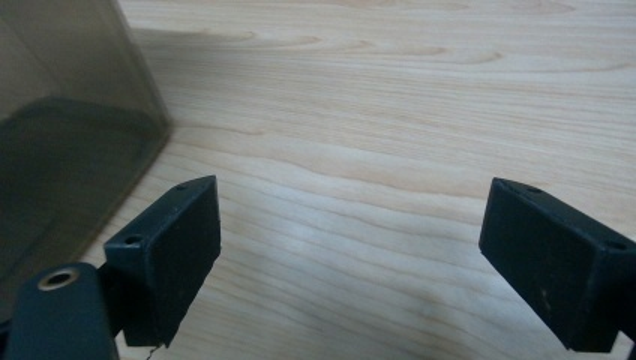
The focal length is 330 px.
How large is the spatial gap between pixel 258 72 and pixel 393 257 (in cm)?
14.7

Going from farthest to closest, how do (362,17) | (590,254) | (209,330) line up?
(362,17) → (209,330) → (590,254)

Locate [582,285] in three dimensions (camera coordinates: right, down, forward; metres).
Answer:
(0.052, 0.021, 0.063)

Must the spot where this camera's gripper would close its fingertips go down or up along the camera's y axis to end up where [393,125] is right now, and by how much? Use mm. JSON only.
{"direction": "up", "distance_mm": 35}

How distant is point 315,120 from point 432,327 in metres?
0.115

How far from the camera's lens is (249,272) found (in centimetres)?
13.1

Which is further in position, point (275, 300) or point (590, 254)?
point (275, 300)

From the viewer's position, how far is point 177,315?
71mm

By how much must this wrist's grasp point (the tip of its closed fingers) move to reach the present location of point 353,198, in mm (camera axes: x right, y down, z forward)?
(7, 2, 35)

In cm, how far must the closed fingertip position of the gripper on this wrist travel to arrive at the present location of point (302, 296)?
4.2

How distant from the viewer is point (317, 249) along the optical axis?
13.4cm

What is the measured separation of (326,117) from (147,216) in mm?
124

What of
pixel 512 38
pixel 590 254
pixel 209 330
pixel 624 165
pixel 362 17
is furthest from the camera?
pixel 362 17

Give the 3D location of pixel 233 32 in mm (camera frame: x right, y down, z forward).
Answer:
(-64, -112, 247)

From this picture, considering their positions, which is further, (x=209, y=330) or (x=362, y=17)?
(x=362, y=17)

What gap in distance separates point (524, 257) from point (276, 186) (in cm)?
10.4

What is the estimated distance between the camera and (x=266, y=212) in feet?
0.483

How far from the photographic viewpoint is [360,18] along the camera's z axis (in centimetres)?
24.0

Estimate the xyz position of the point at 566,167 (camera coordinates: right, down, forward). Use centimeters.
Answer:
(11.2, -0.6, 14.5)

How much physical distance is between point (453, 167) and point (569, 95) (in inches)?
3.25

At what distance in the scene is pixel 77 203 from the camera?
0.158 m

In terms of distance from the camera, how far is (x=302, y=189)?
0.153m

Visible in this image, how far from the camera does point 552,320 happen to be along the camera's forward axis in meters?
0.071

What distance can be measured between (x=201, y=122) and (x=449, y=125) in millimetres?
136

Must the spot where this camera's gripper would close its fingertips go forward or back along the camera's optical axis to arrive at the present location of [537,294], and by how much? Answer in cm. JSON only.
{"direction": "back", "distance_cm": 3.8}

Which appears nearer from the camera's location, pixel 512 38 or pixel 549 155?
pixel 549 155

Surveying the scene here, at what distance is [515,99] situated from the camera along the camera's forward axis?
0.173 meters
